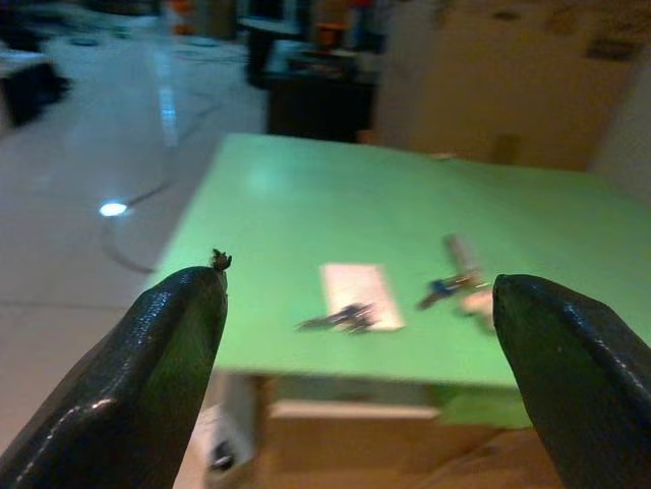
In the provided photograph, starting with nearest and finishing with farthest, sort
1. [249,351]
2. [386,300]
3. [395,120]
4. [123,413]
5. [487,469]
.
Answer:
[123,413]
[249,351]
[386,300]
[487,469]
[395,120]

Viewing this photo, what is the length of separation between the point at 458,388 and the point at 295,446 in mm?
179

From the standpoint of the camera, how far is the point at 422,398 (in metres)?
0.310

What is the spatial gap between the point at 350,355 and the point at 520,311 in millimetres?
205

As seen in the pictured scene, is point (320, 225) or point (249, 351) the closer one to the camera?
point (249, 351)

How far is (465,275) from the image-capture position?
0.379 meters

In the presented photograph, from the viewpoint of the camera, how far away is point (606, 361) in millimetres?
64

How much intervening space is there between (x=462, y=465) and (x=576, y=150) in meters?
0.586

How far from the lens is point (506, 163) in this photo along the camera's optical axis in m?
0.731

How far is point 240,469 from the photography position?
727 millimetres

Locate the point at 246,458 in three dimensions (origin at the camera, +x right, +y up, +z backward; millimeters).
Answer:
(-151, -383, -737)

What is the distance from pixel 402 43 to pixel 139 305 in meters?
0.840

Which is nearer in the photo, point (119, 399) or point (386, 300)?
point (119, 399)

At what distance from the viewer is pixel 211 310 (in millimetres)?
90

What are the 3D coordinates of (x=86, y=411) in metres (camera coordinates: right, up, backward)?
(-0.033, -0.022, -0.055)

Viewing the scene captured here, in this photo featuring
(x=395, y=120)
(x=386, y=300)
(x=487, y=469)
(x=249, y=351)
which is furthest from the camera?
(x=395, y=120)

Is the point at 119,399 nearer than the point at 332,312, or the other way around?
the point at 119,399

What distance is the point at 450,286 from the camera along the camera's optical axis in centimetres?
36.3

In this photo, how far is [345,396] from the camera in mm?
298

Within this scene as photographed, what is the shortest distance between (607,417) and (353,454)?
0.381 metres

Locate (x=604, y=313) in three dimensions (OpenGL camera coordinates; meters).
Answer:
(0.050, -0.012, -0.075)

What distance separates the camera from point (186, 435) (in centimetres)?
7.6

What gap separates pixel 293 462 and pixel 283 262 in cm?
20.0
